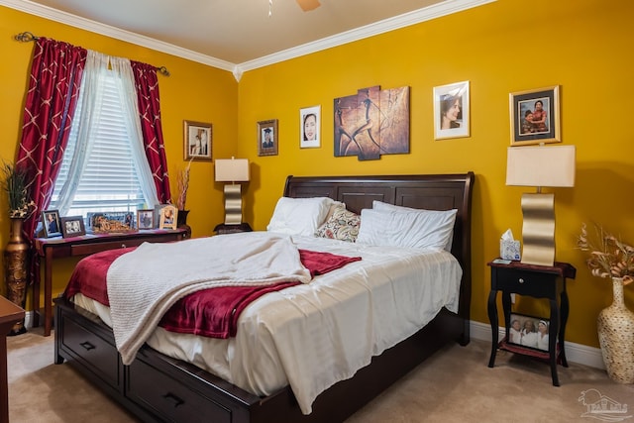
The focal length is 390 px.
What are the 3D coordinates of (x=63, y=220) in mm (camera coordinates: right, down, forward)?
(-2220, 78, 3422)

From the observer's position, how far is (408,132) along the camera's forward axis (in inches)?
142

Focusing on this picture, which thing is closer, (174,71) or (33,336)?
(33,336)

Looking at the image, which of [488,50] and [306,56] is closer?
[488,50]

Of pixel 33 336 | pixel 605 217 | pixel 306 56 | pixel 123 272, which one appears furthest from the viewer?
pixel 306 56

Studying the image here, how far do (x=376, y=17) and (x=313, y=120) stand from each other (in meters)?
1.23

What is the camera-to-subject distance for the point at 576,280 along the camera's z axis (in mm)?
2805

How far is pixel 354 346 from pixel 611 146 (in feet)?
7.46

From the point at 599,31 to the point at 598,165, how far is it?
93 centimetres

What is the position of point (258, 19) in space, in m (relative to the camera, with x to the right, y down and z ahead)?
(-0.55, -1.80, 3.65)

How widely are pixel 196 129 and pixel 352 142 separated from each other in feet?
6.33

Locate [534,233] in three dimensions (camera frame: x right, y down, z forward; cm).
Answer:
(147, 15, 264)

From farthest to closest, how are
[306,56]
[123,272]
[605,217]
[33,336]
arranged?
[306,56], [33,336], [605,217], [123,272]

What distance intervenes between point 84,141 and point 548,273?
4.05m

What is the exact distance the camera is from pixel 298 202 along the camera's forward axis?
3947 mm

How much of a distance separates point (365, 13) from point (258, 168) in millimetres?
2253

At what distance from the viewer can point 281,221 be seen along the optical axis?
3.94 metres

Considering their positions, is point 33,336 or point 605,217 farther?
point 33,336

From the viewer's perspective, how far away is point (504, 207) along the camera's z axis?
3105 millimetres

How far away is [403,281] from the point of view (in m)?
2.33

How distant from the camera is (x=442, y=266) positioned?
109 inches

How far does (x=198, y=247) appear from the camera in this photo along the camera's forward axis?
273 centimetres

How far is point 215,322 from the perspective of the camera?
62.1 inches
